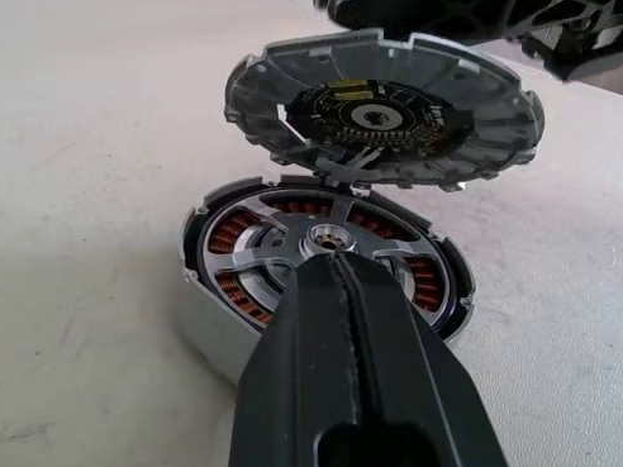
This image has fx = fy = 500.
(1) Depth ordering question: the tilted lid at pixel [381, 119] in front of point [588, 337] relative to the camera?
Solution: yes
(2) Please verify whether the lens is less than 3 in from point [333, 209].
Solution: no
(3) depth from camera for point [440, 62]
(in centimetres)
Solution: 10.7 cm
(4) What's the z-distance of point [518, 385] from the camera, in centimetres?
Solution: 17.8 cm
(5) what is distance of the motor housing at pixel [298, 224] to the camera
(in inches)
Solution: 6.1 in
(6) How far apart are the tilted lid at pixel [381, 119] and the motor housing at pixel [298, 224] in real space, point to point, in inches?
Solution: 1.6 in
